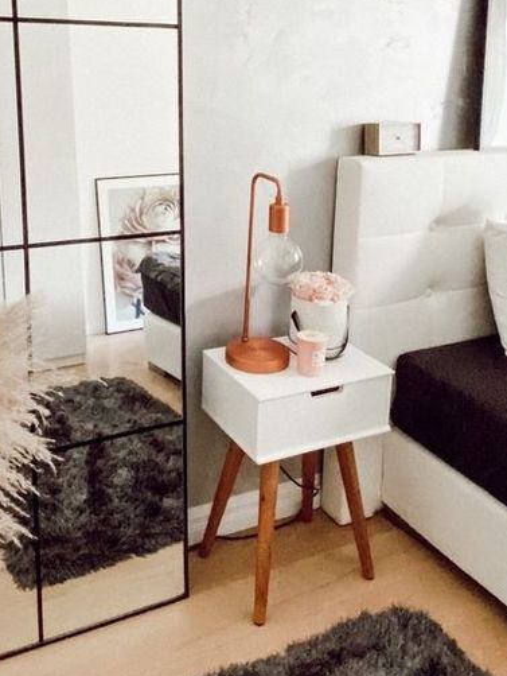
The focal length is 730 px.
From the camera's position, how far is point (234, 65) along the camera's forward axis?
179 centimetres

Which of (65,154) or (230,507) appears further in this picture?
(230,507)

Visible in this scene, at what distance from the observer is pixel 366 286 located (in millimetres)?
2062

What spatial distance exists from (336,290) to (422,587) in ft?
2.70

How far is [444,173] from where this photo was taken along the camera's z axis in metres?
2.06

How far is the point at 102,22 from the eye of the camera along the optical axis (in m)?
1.54

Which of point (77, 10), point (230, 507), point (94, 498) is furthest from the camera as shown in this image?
point (230, 507)

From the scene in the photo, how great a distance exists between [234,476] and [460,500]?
58 centimetres

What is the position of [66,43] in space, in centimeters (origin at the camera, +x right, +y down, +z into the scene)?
(-42, -66, 152)

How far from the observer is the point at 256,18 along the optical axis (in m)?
1.78

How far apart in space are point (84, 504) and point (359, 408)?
2.38 ft

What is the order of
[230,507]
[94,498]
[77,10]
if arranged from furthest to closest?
[230,507]
[94,498]
[77,10]

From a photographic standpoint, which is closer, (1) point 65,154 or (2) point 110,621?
(1) point 65,154

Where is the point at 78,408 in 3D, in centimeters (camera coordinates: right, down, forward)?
(-43, 17, 178)

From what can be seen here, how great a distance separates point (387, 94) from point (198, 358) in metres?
0.93

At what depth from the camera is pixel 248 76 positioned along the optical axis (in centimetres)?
182

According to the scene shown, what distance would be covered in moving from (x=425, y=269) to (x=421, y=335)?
20cm

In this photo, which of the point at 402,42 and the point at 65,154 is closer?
the point at 65,154

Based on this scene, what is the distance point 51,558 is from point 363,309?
1039mm

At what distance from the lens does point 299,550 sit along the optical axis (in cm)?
219

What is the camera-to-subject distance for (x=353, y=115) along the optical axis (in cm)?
203

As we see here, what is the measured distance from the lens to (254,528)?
2.27 metres

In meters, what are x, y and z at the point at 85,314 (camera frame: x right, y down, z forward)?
(-0.41, -0.06, 1.74)
